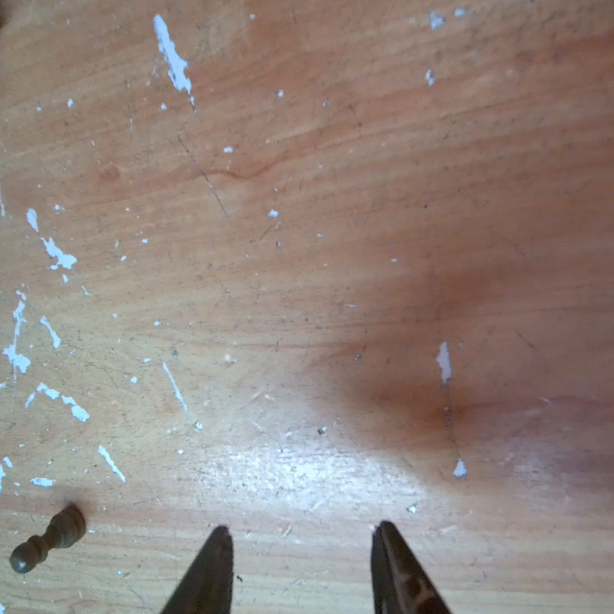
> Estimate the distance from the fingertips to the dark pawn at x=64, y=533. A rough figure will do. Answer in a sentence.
The gap between the jaw tips and the dark pawn at x=64, y=533 is about 14cm.
